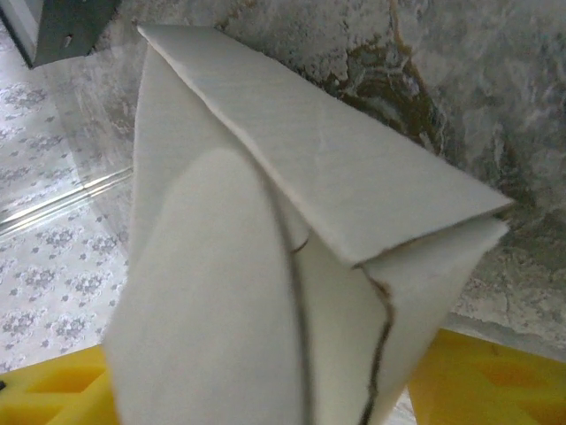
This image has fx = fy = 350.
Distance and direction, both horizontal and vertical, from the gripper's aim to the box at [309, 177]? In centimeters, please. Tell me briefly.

The move is 0.4 centimeters right and 5.0 centimeters up.

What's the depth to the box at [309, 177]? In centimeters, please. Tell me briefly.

I'd say 6.5 centimeters.

